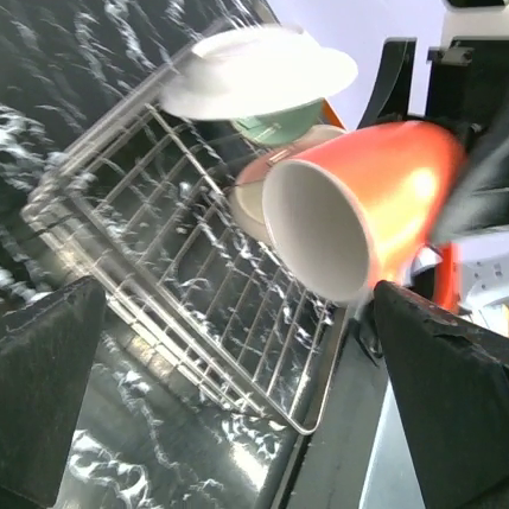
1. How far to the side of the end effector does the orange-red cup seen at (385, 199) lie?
It comes to 6.8 centimetres right.
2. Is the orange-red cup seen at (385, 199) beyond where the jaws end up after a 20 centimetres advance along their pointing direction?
No
